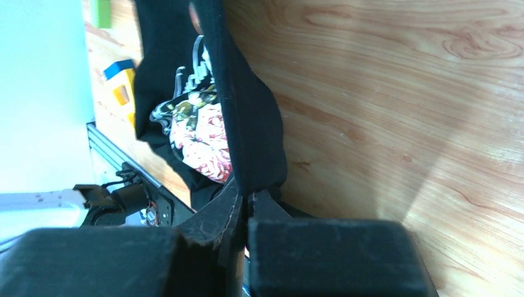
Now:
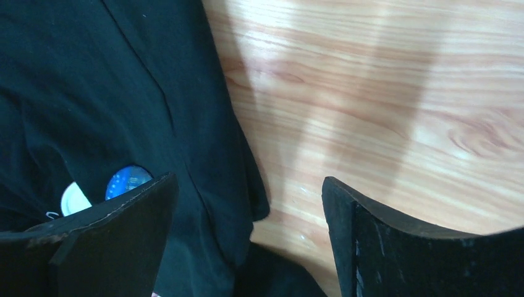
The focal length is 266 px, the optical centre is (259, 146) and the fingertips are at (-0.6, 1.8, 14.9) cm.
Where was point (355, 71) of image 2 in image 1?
[382, 6]
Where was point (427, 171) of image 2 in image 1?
[428, 73]
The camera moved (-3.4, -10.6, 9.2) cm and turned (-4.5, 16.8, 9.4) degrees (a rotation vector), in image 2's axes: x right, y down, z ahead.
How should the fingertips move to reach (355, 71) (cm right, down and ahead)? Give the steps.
In image 1: (382, 6)
Lens distortion: small
Corrected for the turn = (382, 6) rotated by (4.5, -16.8, -9.4) degrees = (276, -22)
Parallax in y = -22 - 71 = -93 px
Pixels from centre = -22 - 146 = -168 px
Depth = (focal length · move down - pixels from centre · move ahead) / parallax = (266 · (-10.6) - (-168) · 9.2) / (-93) = (-2819.6 - (-1545.6)) / (-93) = -1274 / (-93) = 13.7 cm
Right of the camera = (x - centre x) · depth / focal length = (355 - 259) · 13.7 / 266 = 4.9 cm
Down from the camera = (y - centre y) · depth / focal length = (71 - 146) · 13.7 / 266 = -3.9 cm
From the fingertips = (right, down, depth) - fingertips = (4.9, -3.9, 13.7) - (-0.6, 1.8, 14.9) = (5.5, -5.7, -1.2) cm
Would the fingertips close on that exact spot? no
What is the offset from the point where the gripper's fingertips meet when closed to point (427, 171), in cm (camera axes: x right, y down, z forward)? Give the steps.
In image 1: (428, 73)
Lens distortion: small
Corrected for the turn = (428, 73) rotated by (4.5, -16.8, -9.4) degrees = (323, 42)
Parallax in y = 42 - 171 = -129 px
Pixels from centre = 42 - 146 = -104 px
Depth = (focal length · move down - pixels from centre · move ahead) / parallax = (266 · (-10.6) - (-104) · 9.2) / (-129) = (-2819.6 - (-956.8)) / (-129) = -1862.8 / (-129) = 14.4 cm
Right of the camera = (x - centre x) · depth / focal length = (427 - 259) · 14.4 / 266 = 9.1 cm
Down from the camera = (y - centre y) · depth / focal length = (171 - 146) · 14.4 / 266 = 1.4 cm
From the fingertips = (right, down, depth) - fingertips = (9.1, 1.4, 14.4) - (-0.6, 1.8, 14.9) = (9.7, -0.4, -0.5) cm
Would the fingertips close on that exact spot? no
